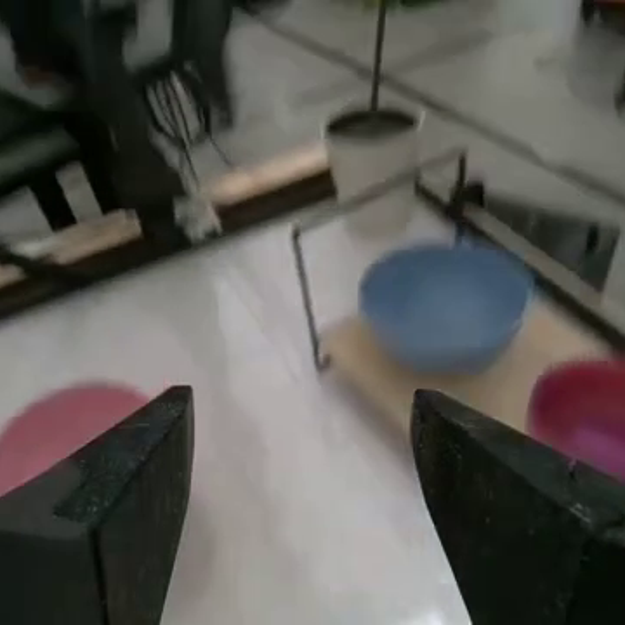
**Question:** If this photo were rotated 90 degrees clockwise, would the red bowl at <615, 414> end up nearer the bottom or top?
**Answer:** Bottom

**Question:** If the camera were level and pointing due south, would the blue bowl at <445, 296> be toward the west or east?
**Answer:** West

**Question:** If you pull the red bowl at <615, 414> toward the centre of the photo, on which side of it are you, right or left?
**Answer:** Left

